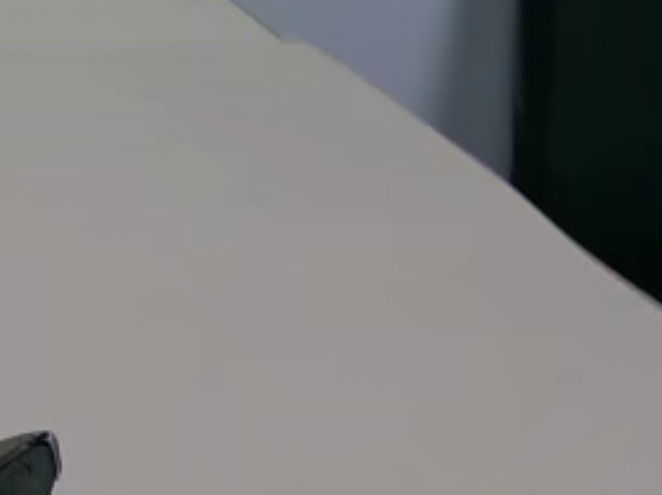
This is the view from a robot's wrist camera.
1. How far is the point at (567, 297) from me, looking through this camera? Tell me briefly.
I'd say 338 mm.
2. The point at (555, 300) or the point at (27, 442), which one's closer? Tell me briefly.
That would be the point at (27, 442).
3. What's the depth to the point at (428, 16)? Tell me briefly.
863 mm from the camera.
4. Let me know whether the point at (521, 266) is farther from the camera than 160 mm. (Y/N)
Y
5. depth from camera for the point at (37, 442)
Tell me briefly.
Maybe 97 mm.
6. Give an estimate of the distance between the point at (567, 297) and the point at (555, 300). Tell me briefly.
That's roughly 5 mm.
